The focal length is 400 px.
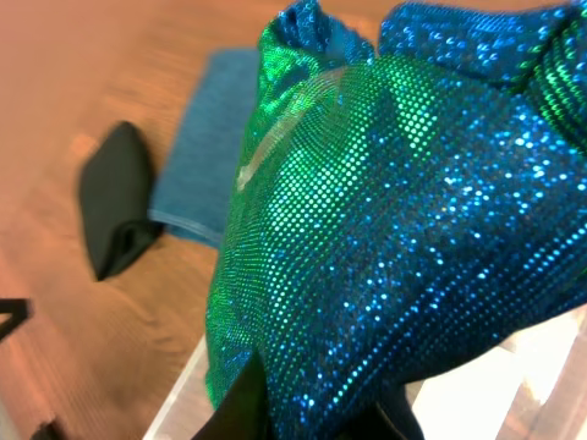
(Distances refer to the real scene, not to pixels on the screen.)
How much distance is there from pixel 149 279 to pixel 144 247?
0.050 m

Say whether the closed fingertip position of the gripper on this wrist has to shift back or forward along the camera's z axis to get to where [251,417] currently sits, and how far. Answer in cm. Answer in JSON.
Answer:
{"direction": "back", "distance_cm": 3.5}

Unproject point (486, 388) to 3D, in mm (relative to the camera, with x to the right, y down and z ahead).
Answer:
(179, 156, 364)

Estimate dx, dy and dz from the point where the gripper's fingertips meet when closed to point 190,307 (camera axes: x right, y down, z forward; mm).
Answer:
(-141, 84, 446)

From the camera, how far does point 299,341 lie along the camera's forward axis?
0.068 meters

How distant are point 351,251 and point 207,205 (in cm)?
45.8

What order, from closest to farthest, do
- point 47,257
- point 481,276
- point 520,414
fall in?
point 481,276
point 520,414
point 47,257

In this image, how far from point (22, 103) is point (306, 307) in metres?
0.901

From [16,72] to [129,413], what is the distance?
0.643 m

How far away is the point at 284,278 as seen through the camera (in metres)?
0.074

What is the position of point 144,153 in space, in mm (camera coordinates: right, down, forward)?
(-240, -108, 645)

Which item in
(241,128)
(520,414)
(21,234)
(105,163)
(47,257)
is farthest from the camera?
(21,234)

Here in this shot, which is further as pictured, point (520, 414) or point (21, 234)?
point (21, 234)

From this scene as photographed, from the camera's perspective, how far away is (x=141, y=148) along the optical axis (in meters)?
0.649

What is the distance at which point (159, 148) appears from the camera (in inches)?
26.99

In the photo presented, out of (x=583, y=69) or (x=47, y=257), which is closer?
(x=583, y=69)

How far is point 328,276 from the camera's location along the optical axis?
0.070 metres

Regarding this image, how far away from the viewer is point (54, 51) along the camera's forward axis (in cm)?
75.9

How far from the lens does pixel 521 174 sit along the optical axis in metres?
0.064

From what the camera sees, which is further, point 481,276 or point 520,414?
point 520,414

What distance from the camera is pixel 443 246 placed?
6.3cm

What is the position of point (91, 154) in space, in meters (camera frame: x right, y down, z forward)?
(-0.355, -0.115, 0.697)

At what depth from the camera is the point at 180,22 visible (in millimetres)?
798

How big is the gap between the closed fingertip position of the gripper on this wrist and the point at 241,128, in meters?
0.467

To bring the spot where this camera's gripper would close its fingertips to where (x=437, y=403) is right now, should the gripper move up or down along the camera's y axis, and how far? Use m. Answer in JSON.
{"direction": "down", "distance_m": 0.142}

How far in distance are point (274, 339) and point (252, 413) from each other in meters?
0.014

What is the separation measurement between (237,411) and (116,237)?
55.8cm
